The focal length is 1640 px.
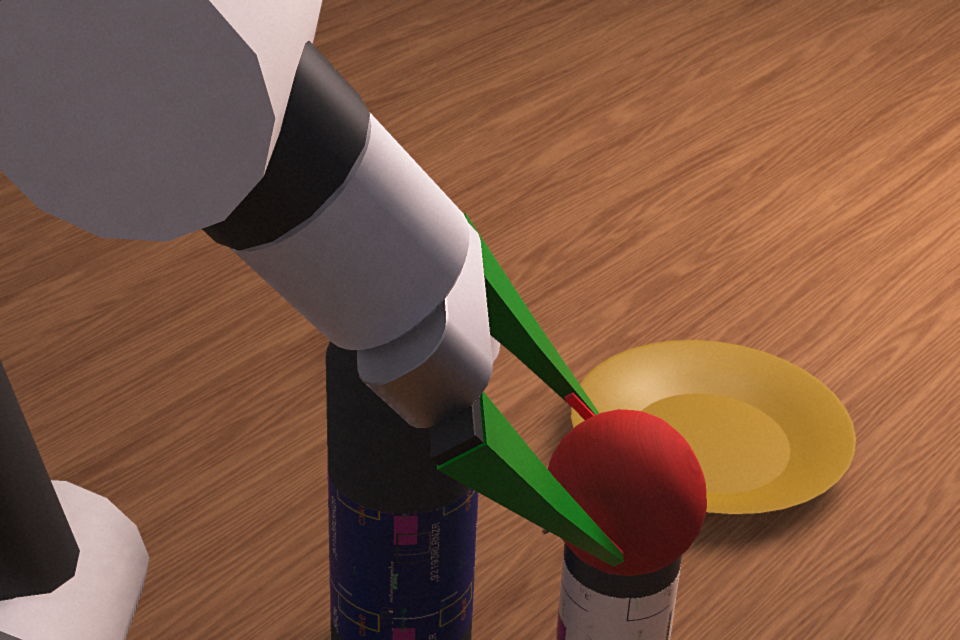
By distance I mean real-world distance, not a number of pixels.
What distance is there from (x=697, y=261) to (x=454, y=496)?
581 millimetres

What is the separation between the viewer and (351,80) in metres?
1.72

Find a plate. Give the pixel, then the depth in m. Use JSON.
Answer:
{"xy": [735, 418], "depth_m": 1.249}

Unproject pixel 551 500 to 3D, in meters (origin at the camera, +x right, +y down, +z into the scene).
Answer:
(0.029, 0.072, 0.657)

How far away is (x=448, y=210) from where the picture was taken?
62.3 centimetres

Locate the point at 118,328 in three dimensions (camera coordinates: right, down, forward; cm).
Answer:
(-29.2, 0.7, 132.5)

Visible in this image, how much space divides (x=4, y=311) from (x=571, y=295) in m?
0.47

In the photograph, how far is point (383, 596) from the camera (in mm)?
950

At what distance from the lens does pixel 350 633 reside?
981 millimetres

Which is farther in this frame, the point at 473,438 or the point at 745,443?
the point at 745,443

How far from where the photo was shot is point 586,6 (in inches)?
74.87

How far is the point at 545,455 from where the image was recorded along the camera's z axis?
120.9cm

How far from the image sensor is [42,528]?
763 mm

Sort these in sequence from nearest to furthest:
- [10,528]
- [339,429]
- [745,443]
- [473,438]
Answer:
[473,438] < [10,528] < [339,429] < [745,443]

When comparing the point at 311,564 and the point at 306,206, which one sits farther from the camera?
the point at 311,564

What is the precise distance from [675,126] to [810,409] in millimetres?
493

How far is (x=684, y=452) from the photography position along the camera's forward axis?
2.386ft

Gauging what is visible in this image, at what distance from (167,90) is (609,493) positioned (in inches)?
11.30
